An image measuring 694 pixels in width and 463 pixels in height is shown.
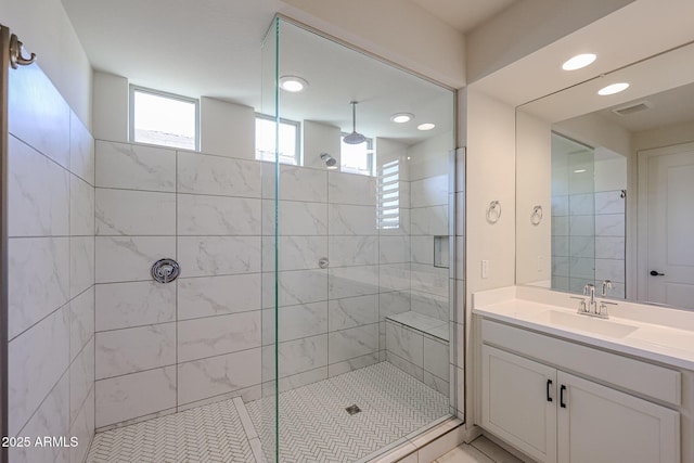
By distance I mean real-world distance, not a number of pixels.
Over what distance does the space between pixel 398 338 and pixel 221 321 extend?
1.53 metres

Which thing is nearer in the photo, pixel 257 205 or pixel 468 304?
pixel 468 304

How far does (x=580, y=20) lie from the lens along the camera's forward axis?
1.35 m

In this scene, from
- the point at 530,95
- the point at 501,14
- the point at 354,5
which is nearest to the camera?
the point at 354,5

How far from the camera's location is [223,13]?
1.39m

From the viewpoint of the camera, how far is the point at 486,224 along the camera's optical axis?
202 centimetres

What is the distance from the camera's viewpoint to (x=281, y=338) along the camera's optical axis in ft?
7.08

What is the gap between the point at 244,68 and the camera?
6.22 feet

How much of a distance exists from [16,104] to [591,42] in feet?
7.87

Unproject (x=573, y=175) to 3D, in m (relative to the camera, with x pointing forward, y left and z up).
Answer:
(2.03, -1.61, 0.40)

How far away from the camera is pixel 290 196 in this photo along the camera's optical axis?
2316 millimetres

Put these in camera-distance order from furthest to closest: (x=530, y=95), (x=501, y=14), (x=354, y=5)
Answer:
1. (x=530, y=95)
2. (x=501, y=14)
3. (x=354, y=5)

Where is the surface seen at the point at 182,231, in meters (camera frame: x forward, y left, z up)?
(2.14, 1.23, 0.00)

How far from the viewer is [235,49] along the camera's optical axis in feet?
5.51

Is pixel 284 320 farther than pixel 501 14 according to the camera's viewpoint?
Yes

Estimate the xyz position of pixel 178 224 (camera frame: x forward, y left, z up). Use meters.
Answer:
(2.12, 1.26, 0.05)

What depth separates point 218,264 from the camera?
2258mm

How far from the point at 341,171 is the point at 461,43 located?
1.23 meters

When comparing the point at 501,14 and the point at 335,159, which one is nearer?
the point at 501,14

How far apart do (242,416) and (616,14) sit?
10.3 feet

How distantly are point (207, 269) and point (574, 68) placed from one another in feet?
9.15

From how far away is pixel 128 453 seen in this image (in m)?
1.71

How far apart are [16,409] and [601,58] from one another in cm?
295
